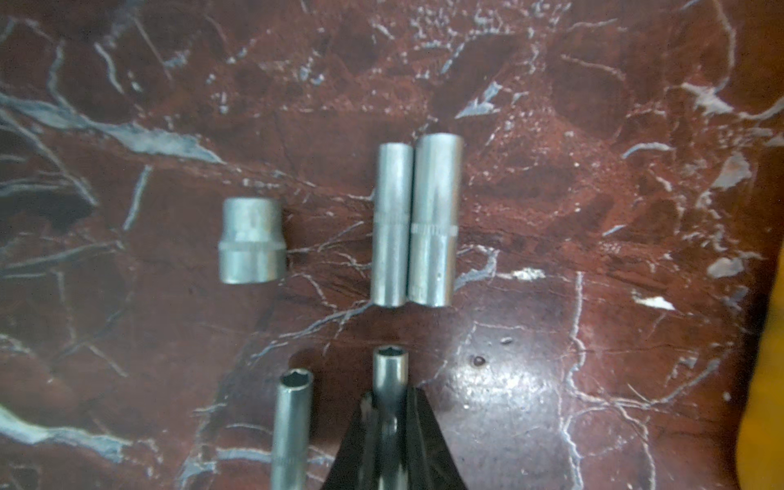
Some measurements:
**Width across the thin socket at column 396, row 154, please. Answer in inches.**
I'd put it at 0.4 inches.

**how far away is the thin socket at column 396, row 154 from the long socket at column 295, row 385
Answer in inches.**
approx 3.0 inches

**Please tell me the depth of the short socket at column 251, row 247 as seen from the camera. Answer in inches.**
Estimated at 3.0 inches.

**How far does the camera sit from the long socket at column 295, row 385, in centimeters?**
About 8.9 centimeters.

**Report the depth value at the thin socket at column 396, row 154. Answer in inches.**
3.2 inches or so.

